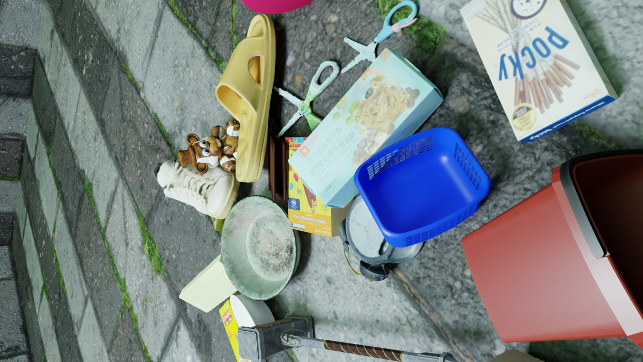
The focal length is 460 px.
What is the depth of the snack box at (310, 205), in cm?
61.8
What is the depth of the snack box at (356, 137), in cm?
51.7
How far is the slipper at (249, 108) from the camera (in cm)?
72.1
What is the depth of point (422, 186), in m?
0.436
